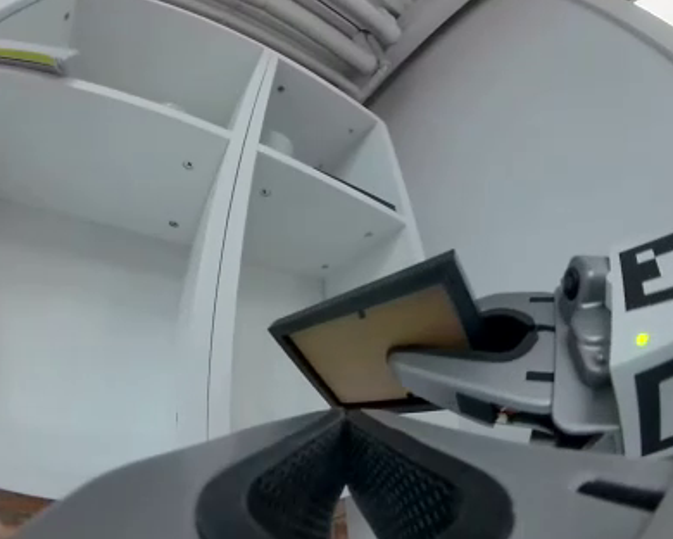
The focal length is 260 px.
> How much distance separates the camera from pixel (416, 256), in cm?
39.0 cm
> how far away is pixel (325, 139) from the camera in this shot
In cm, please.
58.8 cm
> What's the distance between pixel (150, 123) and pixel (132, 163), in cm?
6.8 cm
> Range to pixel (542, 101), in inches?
21.7 in
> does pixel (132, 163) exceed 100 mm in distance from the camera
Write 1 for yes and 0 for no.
1
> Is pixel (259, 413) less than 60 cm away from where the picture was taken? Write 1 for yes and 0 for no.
1
